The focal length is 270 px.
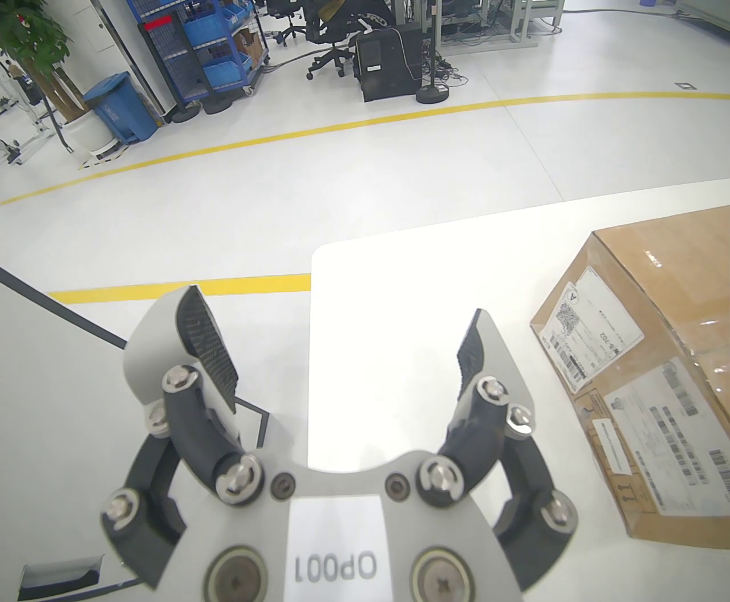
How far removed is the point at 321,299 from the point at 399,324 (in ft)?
0.433

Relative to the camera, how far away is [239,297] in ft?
4.158

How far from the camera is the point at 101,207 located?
2.032 metres

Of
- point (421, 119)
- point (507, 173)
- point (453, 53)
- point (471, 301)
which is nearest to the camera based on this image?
point (471, 301)

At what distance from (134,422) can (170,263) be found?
4.301ft

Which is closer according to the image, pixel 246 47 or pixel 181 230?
pixel 181 230

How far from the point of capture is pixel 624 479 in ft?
0.741

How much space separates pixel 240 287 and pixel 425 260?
1065 millimetres

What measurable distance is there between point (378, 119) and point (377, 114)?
0.092m

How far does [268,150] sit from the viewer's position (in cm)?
207.4

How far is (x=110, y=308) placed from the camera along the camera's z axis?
4.456ft

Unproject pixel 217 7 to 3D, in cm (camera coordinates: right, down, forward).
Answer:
(-117.3, -262.5, 225.4)

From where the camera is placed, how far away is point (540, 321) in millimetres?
327

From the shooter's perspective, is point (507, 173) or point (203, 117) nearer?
point (507, 173)

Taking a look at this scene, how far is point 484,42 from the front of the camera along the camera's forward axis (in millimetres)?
2671

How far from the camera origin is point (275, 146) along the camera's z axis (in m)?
2.093

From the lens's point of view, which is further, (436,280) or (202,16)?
(202,16)

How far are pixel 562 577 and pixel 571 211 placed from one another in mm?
503

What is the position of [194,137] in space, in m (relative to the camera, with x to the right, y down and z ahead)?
(-1.422, -1.485, 2.484)

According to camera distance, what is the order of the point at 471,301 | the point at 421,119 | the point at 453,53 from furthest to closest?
the point at 453,53 → the point at 421,119 → the point at 471,301

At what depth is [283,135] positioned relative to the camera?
2.175 m

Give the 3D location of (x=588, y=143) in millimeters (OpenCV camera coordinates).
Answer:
(1411, -888, 1484)

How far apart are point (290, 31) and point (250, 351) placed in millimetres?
5058
